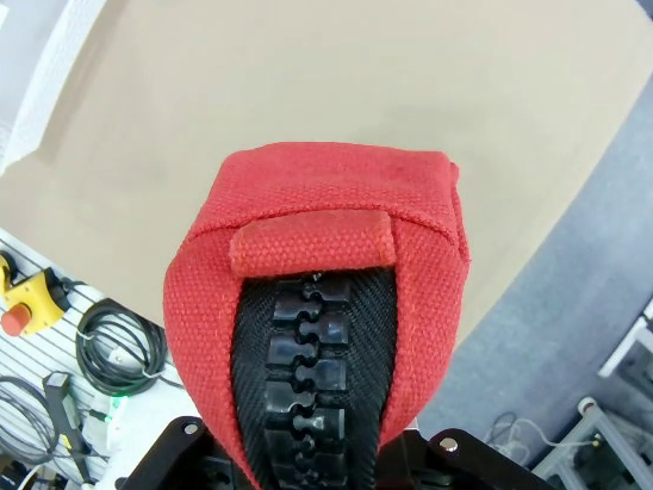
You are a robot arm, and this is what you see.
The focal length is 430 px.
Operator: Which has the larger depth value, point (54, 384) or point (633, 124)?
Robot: point (633, 124)
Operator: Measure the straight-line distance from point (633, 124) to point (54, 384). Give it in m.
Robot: 1.845 m
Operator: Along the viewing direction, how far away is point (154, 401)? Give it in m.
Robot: 0.576 m
